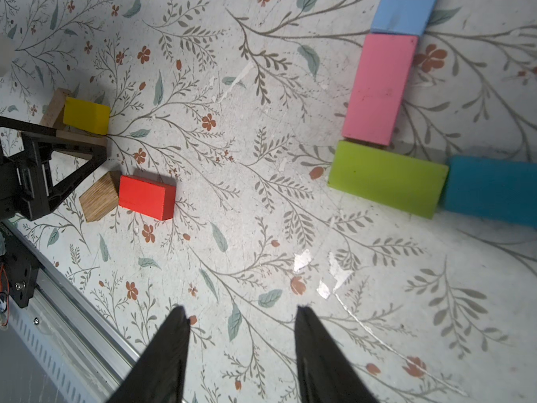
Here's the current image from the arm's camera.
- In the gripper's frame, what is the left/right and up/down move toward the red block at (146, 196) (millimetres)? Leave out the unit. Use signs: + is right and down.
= (-93, 44)
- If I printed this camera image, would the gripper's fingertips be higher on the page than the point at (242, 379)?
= yes
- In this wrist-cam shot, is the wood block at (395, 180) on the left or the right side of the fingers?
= right
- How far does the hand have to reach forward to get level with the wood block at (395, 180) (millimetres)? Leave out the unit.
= 78
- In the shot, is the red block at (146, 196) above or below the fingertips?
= above
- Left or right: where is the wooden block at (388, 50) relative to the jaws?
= right
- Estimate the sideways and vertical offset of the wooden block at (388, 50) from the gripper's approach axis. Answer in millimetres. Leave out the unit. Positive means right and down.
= (86, -77)
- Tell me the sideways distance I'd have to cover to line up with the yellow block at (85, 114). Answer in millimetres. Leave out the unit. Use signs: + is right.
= -174
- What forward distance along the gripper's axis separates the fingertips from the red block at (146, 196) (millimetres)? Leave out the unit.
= 149
